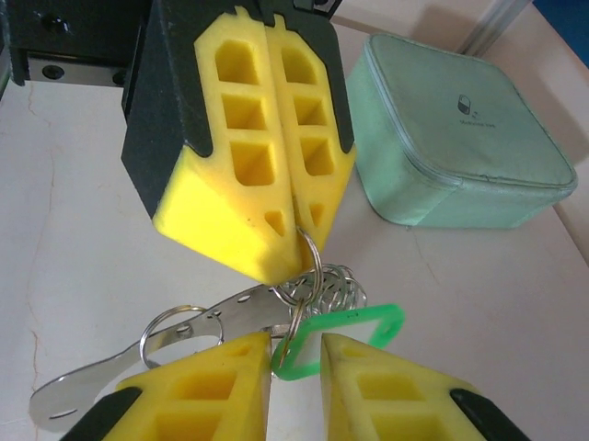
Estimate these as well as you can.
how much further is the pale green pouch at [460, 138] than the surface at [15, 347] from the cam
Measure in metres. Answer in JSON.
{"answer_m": 0.158}
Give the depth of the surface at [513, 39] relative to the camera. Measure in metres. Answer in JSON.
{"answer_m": 0.677}
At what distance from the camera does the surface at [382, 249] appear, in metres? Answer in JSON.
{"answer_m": 0.381}
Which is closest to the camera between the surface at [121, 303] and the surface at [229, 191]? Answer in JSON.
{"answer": "surface at [229, 191]"}
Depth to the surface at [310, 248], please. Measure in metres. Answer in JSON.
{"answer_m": 0.088}
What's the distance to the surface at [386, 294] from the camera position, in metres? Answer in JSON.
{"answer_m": 0.353}
